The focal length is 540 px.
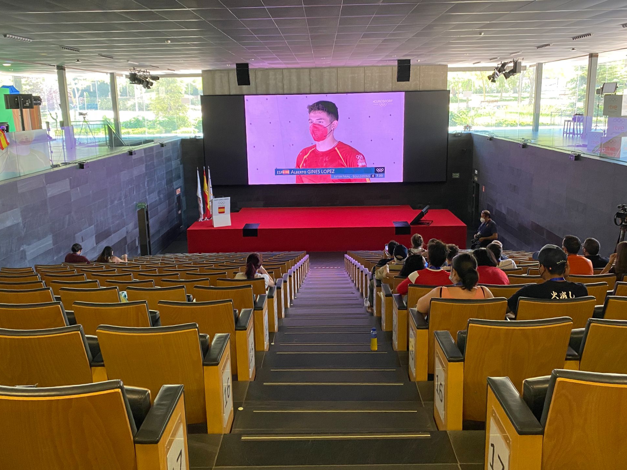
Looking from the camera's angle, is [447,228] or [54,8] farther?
[447,228]

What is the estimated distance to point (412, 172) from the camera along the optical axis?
18207mm

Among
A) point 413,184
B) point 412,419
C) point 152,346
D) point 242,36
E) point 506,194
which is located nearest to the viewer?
point 152,346

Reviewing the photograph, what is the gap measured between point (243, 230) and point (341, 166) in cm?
453

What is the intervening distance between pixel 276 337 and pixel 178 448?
11.0ft

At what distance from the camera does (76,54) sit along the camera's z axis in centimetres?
1285

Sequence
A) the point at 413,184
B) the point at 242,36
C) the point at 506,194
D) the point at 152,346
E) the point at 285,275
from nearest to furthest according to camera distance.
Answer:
1. the point at 152,346
2. the point at 285,275
3. the point at 242,36
4. the point at 506,194
5. the point at 413,184

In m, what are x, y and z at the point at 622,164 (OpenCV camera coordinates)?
(5.16, -1.18, 9.05)

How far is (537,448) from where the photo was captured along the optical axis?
1.97 meters

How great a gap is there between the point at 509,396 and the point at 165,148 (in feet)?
54.9

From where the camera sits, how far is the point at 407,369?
14.1 ft

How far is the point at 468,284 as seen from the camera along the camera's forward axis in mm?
3813

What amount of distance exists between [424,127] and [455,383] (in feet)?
51.9

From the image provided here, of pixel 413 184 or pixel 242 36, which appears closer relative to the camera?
pixel 242 36

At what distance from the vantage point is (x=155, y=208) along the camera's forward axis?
16659 mm

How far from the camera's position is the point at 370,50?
13047 millimetres

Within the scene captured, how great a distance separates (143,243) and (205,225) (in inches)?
73.1

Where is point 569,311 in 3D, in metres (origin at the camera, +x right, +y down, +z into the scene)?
(1.62, 0.48, 3.42)

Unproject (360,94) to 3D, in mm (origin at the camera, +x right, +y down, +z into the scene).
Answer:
(1544, -4607, 17619)

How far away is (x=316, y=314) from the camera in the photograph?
6918 millimetres

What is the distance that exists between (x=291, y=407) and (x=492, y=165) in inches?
574

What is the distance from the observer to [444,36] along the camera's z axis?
35.8ft

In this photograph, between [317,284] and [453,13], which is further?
[317,284]
